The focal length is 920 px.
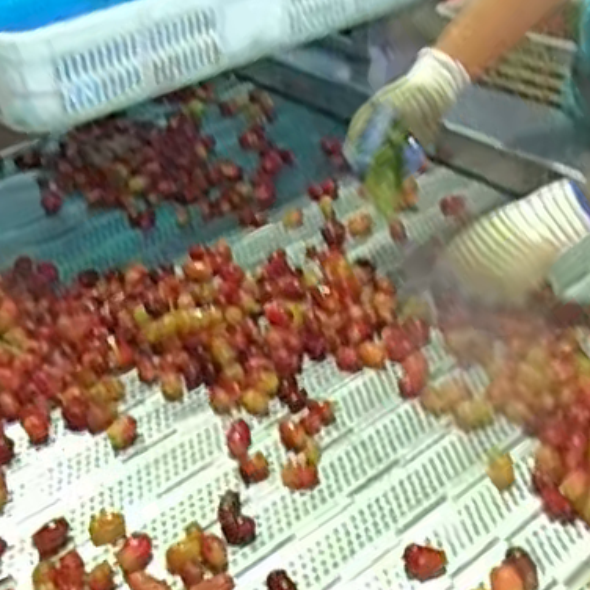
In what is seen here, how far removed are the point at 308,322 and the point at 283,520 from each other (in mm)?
228

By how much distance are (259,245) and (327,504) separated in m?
0.370

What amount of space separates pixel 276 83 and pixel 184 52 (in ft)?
1.411

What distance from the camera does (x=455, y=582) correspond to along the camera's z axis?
673 millimetres

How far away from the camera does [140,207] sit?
114.6cm

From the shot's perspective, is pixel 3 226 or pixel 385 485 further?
pixel 3 226

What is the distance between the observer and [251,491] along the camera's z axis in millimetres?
744

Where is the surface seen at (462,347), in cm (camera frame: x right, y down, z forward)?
(15.6, 4.9, 87.4)

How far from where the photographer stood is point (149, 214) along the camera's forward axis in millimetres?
1097

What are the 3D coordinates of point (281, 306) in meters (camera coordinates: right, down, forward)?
(-0.013, 0.012, 0.914)

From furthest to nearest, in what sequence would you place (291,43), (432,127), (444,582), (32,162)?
1. (32,162)
2. (291,43)
3. (432,127)
4. (444,582)

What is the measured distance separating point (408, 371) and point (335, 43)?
591 millimetres

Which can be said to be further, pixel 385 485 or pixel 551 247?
pixel 551 247

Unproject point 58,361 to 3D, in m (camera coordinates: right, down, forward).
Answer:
(-0.223, 0.063, 0.863)

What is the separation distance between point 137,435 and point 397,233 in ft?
1.321

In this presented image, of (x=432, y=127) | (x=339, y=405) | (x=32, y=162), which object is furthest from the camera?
(x=32, y=162)

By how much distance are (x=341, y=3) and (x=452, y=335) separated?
471mm

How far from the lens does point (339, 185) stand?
43.99 inches

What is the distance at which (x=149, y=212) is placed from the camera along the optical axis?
1102mm

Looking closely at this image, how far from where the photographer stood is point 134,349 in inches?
34.58

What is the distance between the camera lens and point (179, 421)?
813mm

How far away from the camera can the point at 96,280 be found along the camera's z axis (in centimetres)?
96.1
